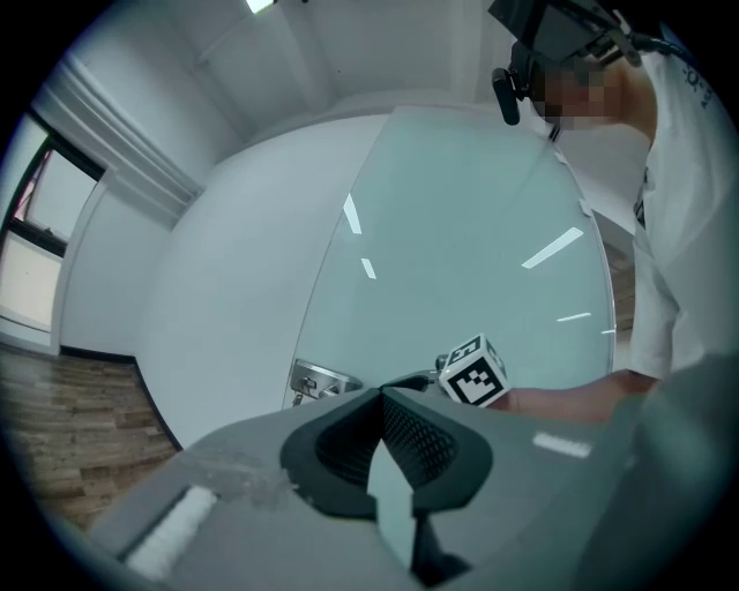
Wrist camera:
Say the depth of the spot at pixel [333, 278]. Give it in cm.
45.7 centimetres.
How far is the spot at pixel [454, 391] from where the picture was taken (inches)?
6.7 inches.
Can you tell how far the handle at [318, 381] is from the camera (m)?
0.380 metres.
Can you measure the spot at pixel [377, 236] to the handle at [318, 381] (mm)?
406 millimetres.
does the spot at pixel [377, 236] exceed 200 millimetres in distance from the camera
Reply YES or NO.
YES.
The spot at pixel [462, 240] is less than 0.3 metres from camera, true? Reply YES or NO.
NO.
